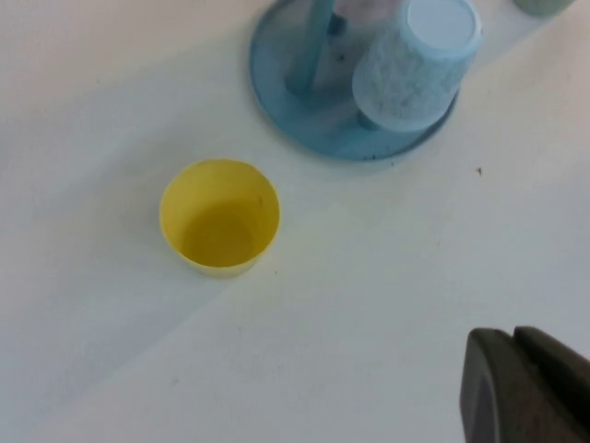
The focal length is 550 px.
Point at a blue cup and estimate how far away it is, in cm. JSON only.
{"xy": [415, 65], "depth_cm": 36.5}
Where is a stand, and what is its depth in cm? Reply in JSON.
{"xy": [277, 83], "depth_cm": 49.7}
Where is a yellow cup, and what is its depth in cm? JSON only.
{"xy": [219, 217], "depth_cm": 44.5}
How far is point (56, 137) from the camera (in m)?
0.468
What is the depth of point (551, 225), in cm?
47.3
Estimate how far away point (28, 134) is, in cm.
46.7
